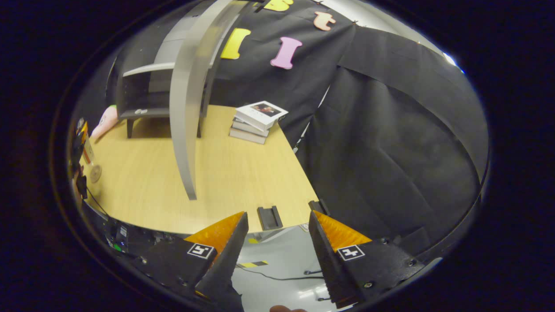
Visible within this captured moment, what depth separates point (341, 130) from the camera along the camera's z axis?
3.089ft

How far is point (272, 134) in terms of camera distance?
731 mm

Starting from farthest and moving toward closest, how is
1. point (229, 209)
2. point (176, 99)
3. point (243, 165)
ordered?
point (243, 165)
point (229, 209)
point (176, 99)

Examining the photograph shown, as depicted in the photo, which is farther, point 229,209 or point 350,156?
point 350,156

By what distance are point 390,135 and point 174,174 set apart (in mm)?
1063

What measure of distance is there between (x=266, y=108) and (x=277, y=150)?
0.260 metres

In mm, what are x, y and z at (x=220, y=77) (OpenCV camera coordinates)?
(-316, -517, 672)

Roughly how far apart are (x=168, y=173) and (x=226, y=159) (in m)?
0.211

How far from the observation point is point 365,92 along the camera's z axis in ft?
2.465

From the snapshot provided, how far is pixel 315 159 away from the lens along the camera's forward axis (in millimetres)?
1150

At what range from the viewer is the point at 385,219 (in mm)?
702

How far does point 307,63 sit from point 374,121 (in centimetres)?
59.1

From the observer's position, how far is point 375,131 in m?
0.757

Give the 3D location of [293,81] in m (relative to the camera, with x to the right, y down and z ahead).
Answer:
(0.106, -0.558, 0.841)

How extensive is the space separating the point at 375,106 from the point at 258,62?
75.8 cm

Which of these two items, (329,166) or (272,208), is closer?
(272,208)

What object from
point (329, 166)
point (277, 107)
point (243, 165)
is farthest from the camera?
point (329, 166)

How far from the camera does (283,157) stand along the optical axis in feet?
1.993

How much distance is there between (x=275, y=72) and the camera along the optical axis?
761 millimetres

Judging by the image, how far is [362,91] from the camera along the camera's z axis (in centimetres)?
76.3

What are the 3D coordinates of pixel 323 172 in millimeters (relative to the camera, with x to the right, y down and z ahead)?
(361, 137, 1105)

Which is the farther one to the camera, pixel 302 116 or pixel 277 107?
pixel 302 116

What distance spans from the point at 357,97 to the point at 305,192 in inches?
31.69
